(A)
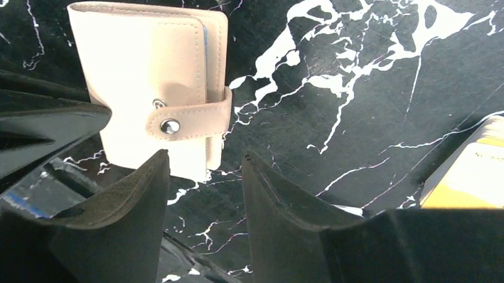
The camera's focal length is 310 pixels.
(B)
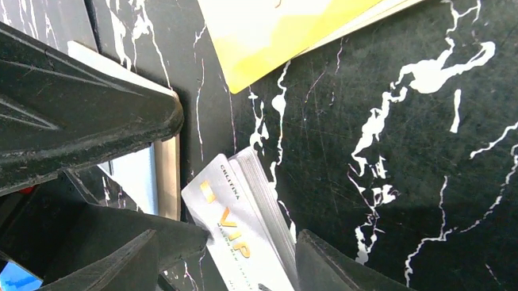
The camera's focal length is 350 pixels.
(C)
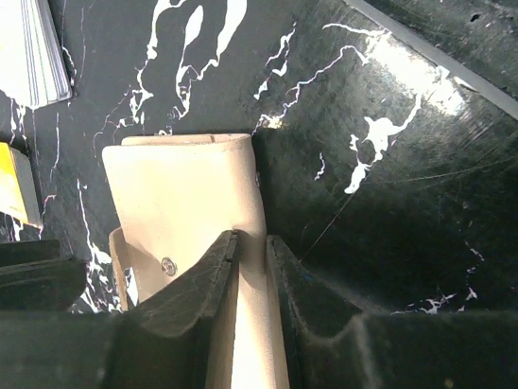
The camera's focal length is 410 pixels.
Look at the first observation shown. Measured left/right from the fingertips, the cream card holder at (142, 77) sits 1.3 inches left.
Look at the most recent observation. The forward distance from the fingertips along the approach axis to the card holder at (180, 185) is 0.7 inches.
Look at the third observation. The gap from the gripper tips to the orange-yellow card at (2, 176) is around 8.8 inches.
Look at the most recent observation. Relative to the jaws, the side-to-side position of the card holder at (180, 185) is 1.0 inches left.
